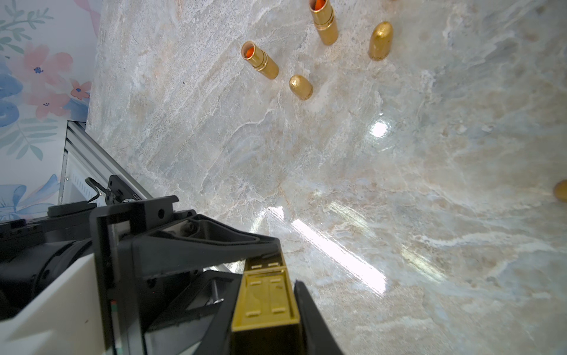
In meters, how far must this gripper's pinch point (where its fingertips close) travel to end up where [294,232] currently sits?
0.166

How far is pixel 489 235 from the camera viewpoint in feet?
0.583

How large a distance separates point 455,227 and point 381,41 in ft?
0.568

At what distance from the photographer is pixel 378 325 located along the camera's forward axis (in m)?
0.226

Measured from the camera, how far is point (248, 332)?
0.204 ft

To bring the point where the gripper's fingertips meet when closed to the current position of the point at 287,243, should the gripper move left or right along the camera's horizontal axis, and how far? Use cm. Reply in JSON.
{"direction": "right", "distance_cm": 2.1}

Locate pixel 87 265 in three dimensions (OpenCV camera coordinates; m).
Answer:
(-0.096, 0.043, 0.104)

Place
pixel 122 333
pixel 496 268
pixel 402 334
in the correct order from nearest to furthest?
pixel 122 333
pixel 496 268
pixel 402 334

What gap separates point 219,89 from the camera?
0.284m

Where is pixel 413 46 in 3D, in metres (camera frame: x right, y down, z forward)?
(0.134, -0.116, 0.186)

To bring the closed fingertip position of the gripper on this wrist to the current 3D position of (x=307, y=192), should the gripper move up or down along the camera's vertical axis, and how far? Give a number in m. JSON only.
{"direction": "up", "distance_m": 0.034}

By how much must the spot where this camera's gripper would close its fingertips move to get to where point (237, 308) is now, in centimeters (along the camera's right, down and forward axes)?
(-1.3, -0.7, -2.4)

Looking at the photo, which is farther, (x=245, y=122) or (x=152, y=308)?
(x=245, y=122)

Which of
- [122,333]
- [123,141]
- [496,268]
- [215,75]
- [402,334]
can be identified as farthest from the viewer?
[123,141]

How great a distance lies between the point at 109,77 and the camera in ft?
1.286

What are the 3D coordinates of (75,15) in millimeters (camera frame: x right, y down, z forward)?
(-396, -308, 401)

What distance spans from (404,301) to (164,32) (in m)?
0.473

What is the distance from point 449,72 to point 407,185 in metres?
0.100

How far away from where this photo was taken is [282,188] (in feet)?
0.849

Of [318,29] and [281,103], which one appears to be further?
[281,103]

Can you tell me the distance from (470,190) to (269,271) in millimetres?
203

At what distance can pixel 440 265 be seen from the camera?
0.641 ft

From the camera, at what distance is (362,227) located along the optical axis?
8.74 inches

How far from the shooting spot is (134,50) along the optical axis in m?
0.352

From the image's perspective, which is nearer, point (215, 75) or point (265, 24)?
point (265, 24)

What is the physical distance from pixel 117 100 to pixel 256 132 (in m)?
0.318

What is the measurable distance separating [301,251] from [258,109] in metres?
0.180
